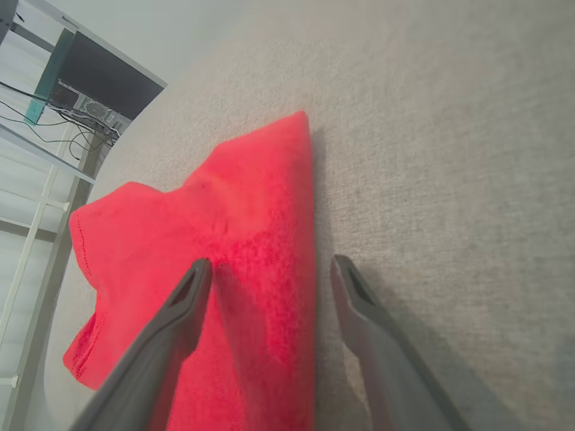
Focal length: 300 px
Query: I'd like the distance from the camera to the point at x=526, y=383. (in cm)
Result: 7.3 centimetres
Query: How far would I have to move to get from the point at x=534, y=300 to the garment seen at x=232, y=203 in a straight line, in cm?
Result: 11.4 centimetres
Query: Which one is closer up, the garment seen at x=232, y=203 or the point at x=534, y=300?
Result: the point at x=534, y=300
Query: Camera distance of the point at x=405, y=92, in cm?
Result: 12.9 centimetres
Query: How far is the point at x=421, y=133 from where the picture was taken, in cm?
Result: 11.8 centimetres
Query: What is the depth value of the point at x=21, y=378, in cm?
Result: 152.0 centimetres
